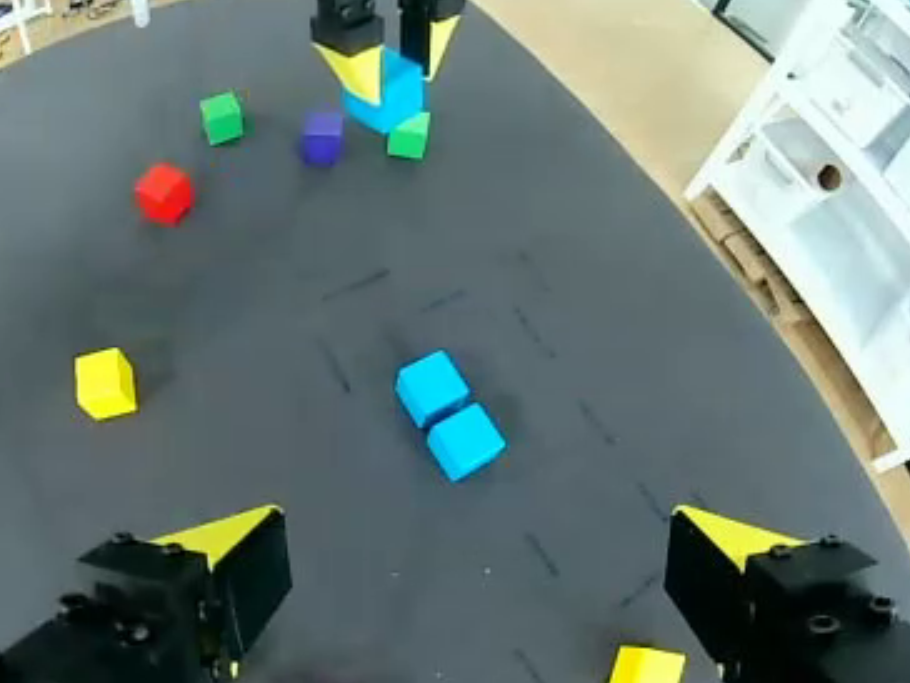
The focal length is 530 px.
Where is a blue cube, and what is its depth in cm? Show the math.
Location: (433, 386)
Opposite edges: (406, 404), (459, 371)
Apparent span = √((459 - 406)² + (404 - 371)²) = 62 px
True span ≈ 3.6 cm
Distance = focal length × true span / apparent span = 530 × 3.6 / 62 = 30.8 cm
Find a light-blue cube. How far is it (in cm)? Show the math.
Location: (466, 441)
Opposite edges: (436, 460), (493, 424)
Apparent span = √((493 - 436)² + (460 - 424)²) = 67 px
True span ≈ 3.8 cm
Distance = focal length × true span / apparent span = 530 × 3.8 / 67 = 30.1 cm
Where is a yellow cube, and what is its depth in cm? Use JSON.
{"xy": [106, 379], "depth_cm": 24.3}
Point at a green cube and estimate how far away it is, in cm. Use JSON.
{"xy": [221, 111], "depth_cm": 36.4}
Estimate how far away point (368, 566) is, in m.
0.266
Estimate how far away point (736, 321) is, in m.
0.426
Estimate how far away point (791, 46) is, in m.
1.145
